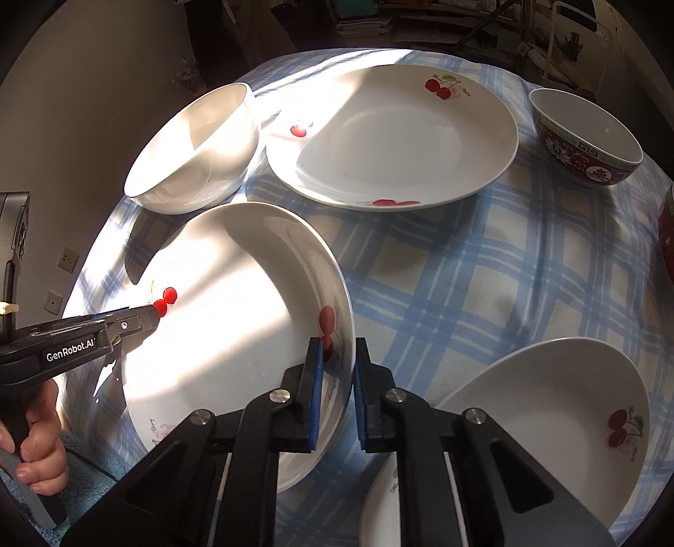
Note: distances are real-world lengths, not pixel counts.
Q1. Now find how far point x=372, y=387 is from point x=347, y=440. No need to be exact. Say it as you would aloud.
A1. sixty-one millimetres

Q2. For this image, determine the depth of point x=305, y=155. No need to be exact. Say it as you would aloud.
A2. one hundred ninety-three millimetres

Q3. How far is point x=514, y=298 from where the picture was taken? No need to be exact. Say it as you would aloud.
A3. one hundred twenty-two millimetres

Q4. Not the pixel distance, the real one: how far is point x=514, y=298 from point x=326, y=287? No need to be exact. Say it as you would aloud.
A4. one hundred six millimetres

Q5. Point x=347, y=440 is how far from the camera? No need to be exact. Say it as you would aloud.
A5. one hundred twenty-two millimetres

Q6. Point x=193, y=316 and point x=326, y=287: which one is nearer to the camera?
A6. point x=326, y=287

